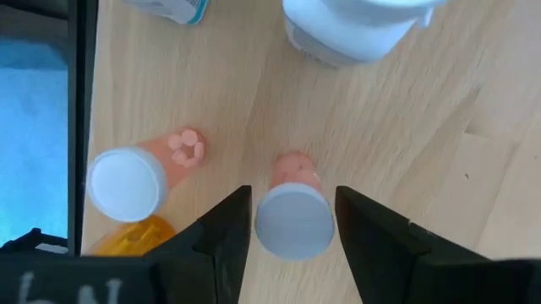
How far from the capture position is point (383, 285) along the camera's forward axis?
7.1cm

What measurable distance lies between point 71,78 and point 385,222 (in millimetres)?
217

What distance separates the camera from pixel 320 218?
3.46 inches

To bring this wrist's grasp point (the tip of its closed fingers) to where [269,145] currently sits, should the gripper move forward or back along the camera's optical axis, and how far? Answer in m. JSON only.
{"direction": "forward", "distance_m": 0.041}

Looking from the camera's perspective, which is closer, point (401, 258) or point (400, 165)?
point (401, 258)

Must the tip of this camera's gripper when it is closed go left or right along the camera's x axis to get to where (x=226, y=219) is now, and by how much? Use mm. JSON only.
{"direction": "left", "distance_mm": 23}

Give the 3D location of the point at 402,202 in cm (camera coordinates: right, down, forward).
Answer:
(7.3, 2.8, 15.1)

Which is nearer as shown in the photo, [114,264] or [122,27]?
[114,264]

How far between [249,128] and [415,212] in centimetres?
10.3

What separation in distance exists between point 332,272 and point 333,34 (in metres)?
0.143

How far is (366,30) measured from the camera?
0.210 ft

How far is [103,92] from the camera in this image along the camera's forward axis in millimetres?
147

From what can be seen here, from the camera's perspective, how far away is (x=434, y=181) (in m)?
0.147

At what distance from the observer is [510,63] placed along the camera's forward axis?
0.561 ft

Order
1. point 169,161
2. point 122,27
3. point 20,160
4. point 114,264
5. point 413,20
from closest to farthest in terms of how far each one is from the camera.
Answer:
point 114,264
point 413,20
point 169,161
point 122,27
point 20,160

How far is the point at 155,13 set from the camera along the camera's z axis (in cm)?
11.8

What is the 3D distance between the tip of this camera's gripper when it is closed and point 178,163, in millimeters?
59

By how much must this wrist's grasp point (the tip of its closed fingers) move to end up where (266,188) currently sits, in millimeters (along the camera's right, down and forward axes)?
(-13, 3, 47)

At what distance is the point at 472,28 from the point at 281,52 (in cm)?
9.1

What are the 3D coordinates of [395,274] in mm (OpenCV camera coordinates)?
(30, 30, 65)

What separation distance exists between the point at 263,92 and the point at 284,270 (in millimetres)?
107

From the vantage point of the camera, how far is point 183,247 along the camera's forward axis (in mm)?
60

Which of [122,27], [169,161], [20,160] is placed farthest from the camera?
[20,160]

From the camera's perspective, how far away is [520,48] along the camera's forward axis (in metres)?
0.169

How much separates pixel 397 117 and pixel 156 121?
12.8cm

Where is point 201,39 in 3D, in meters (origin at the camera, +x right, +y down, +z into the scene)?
(-0.035, -0.057, 0.139)

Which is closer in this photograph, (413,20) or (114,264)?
(114,264)
